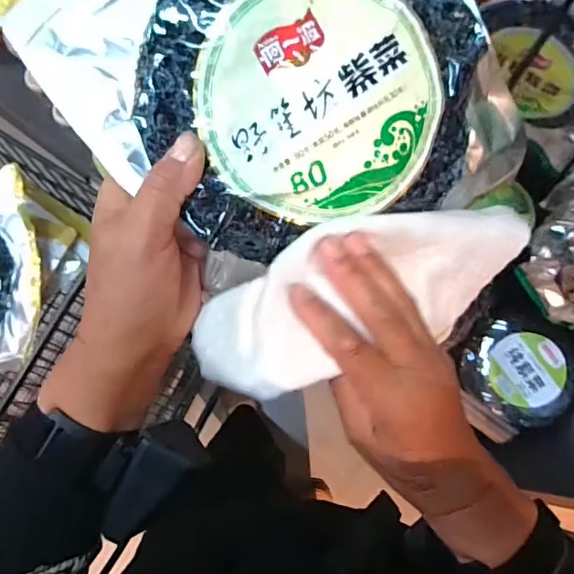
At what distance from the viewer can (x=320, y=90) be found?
0.952ft

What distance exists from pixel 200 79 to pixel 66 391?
0.189 metres

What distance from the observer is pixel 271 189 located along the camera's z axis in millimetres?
302

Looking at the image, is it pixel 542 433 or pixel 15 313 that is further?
pixel 542 433

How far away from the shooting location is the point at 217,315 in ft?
1.039

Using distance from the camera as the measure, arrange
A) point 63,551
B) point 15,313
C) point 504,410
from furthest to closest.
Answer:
point 504,410 → point 15,313 → point 63,551

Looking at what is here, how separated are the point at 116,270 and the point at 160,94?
0.101 meters

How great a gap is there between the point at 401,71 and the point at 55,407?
0.275 m

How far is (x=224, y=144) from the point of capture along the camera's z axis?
0.961 feet

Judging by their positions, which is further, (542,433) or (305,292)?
(542,433)

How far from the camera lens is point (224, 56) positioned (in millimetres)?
283

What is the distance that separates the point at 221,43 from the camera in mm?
281

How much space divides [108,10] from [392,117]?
171 millimetres

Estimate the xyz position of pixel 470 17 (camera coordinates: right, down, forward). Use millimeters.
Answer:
(108, -159, 303)

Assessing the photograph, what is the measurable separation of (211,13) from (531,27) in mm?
517

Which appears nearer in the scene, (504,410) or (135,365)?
(135,365)

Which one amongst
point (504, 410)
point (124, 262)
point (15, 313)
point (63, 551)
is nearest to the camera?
point (124, 262)

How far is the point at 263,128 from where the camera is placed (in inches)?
11.52

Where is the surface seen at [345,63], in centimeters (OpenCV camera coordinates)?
(3.3, -12.6, 29.0)

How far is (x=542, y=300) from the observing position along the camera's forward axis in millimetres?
698

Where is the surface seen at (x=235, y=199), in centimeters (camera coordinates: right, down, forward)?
(-3.0, -5.1, 29.9)

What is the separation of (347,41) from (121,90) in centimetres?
13.1

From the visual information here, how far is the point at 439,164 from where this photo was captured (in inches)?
12.78
